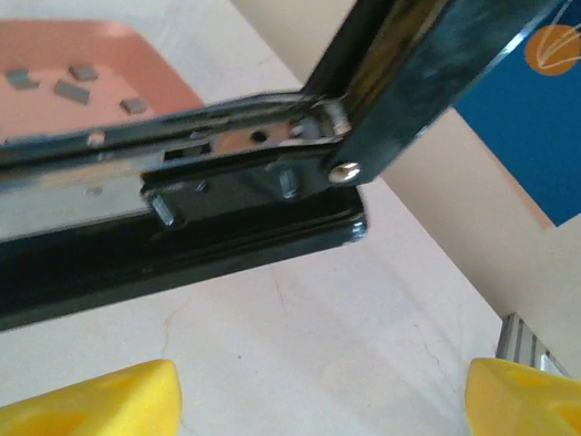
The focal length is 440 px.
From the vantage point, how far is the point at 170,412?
0.298 ft

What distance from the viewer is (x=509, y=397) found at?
72 millimetres

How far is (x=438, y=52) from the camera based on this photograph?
0.229ft

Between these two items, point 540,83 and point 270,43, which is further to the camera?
point 270,43

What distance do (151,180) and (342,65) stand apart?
0.046 metres

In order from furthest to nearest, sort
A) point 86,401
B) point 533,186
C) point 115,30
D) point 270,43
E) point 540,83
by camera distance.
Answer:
1. point 270,43
2. point 533,186
3. point 540,83
4. point 115,30
5. point 86,401

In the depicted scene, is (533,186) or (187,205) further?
(533,186)

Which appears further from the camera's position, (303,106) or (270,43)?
(270,43)

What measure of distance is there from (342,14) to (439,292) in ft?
1.373

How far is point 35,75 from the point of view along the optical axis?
1.118 ft

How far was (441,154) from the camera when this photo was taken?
0.618 metres

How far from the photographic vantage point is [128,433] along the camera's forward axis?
7.3 centimetres

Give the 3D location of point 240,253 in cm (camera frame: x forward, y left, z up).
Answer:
(10.0, 1.1, -0.8)

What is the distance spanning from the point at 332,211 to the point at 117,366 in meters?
0.209

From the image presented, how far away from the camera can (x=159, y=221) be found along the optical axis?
0.098 m

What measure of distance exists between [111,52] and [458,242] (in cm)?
51.8

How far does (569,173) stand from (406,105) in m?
0.580

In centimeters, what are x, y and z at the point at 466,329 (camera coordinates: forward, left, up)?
(51.2, -21.3, -13.4)

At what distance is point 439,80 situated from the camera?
7.4 cm

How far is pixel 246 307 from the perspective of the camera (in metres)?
0.335

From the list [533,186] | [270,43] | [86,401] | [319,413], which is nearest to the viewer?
[86,401]

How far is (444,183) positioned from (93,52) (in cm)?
47.5

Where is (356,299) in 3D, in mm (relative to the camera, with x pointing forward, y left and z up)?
(420, -65, -79)
